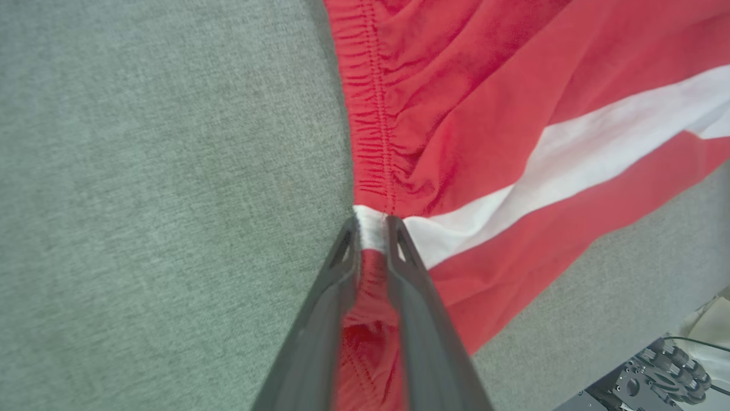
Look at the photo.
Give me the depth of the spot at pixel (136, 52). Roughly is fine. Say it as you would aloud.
One hundred eleven millimetres.
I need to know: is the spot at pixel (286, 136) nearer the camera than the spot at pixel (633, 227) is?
Yes.
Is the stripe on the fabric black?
No, the stripe is white.
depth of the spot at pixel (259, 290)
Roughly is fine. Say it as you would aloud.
One hundred fifteen millimetres.
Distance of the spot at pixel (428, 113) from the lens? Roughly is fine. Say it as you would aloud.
One hundred twenty-four millimetres.
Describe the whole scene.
A red piece of clothing with a white stripe and a gathered, elastic-looking edge lies on a plain grey-green surface. Two dark gripper fingers reach in from the bottom and meet the fabric at its edge. Some dark mechanical parts and a thin cable are visible in the lower right corner.
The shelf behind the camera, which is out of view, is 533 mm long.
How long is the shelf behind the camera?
The shelf behind the camera is 533 mm long.
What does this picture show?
A gripper's two fingers are at the gathered edge of a red garment with a white stripe, lying on a grey-green surface.
